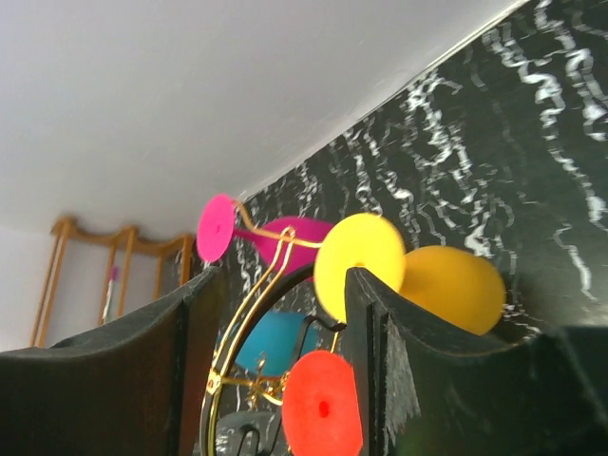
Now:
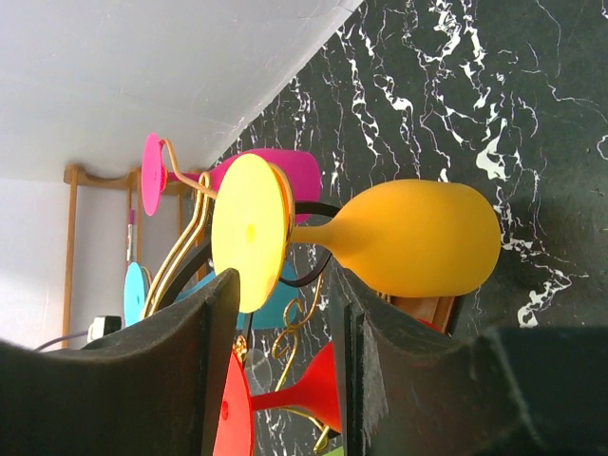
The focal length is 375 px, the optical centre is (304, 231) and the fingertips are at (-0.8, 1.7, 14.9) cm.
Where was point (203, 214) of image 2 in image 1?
[286, 258]
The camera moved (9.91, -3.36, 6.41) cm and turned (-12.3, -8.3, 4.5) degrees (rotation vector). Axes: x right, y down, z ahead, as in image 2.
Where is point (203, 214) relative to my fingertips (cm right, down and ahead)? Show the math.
Same point in image 1: (286, 258)
Lens distortion: small
With the camera's turn undone = (286, 258) rotated by (12.3, 8.3, -4.5) degrees = (340, 176)
Parallax in x = 340 - 203 = 137 px
Pixels from centre = 340 - 304 = 36 px
Depth = (focal length * move right - pixels from centre * move ahead) / parallax = (375 * 9.91 - 36 * 6.41) / 137 = (3716.25 - 230.76) / 137 = 3485.49 / 137 = 25.4 cm
Right of the camera = (x - centre x) * depth / focal length = (203 - 304) * 25.4 / 375 = -6.8 cm
Down from the camera = (y - centre y) * depth / focal length = (214 - 231) * 25.4 / 375 = -1.2 cm
Offset = (right, down, depth) - fingertips = (-6.8, -1.2, 25.4) - (-0.8, 1.7, 14.9) = (-6.0, -2.9, 10.5) cm
Between the fingers? no
